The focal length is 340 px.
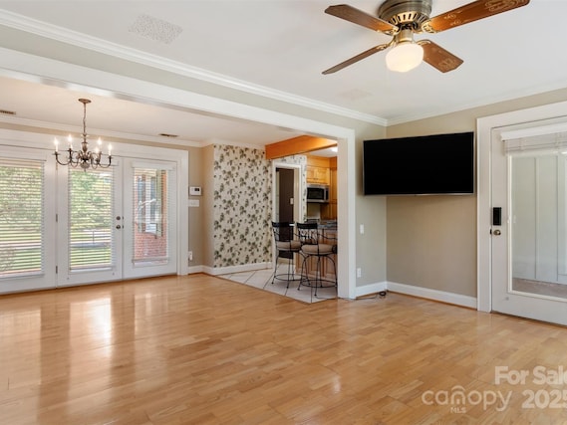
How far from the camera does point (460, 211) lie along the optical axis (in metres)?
4.35

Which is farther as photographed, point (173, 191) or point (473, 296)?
point (173, 191)

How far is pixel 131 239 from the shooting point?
598 centimetres

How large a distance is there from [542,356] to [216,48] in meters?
3.74

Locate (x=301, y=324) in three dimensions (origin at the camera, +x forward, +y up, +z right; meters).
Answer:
(3.64, -1.21, 0.19)

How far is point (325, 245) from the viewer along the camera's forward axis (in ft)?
17.0

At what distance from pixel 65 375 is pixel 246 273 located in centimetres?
425

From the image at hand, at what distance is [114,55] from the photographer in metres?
2.74

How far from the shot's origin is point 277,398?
7.29ft

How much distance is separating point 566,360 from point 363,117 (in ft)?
11.4

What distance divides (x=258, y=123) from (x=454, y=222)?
2.80 m

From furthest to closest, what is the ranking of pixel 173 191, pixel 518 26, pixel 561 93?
pixel 173 191 > pixel 561 93 > pixel 518 26

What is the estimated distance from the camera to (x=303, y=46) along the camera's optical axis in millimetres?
2780

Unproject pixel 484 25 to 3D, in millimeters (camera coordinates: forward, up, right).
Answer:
(2506, 1372, 1473)

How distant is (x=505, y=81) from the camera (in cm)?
356

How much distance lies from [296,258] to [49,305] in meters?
3.91

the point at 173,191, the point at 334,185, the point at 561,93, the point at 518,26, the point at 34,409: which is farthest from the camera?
the point at 334,185

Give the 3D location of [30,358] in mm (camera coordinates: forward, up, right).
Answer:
(2785, -1213, -2097)

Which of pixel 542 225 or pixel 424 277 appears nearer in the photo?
pixel 542 225

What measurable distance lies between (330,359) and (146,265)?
442 centimetres

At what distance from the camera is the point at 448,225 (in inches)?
176

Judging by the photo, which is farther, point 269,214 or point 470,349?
point 269,214

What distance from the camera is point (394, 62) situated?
2.17m
